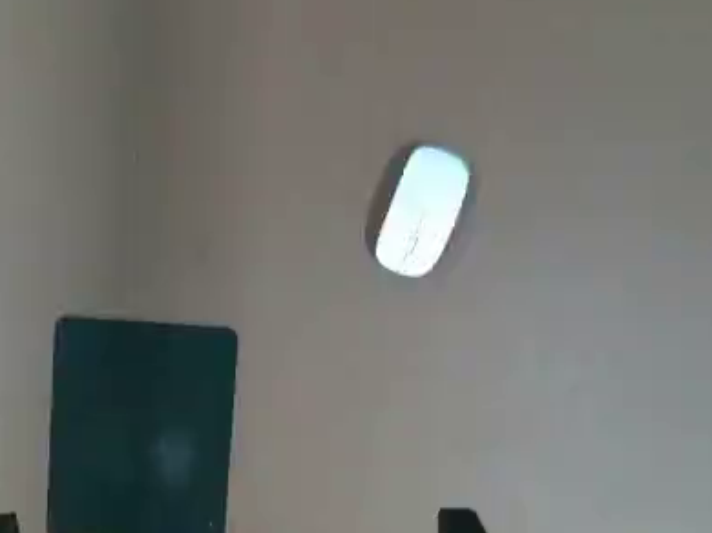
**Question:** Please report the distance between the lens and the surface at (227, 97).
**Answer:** 606 mm

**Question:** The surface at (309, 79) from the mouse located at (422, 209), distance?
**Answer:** 149 mm

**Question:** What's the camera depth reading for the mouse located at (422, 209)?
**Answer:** 617 mm

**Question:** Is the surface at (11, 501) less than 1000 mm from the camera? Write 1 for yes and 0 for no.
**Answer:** 1

